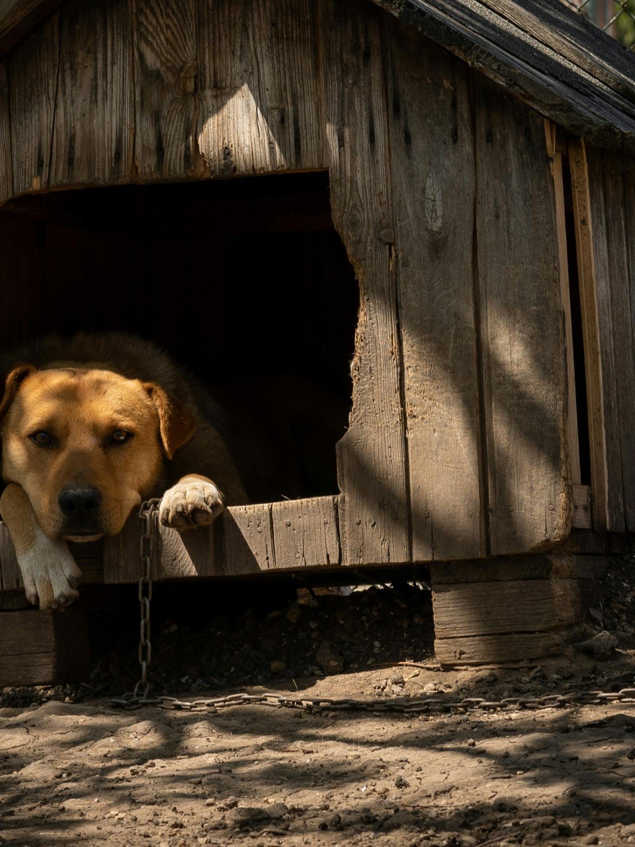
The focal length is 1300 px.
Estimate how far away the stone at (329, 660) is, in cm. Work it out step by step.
Endpoints: (318, 647), (341, 673)
Actual span ≈ 11.7 cm
Span in pixels = √((341 − 318)² + (673 − 647)²) = 35 px
Distance = focal length × actual span ÷ span in pixels = 1300 × 11.7 ÷ 35 = 434.6 cm
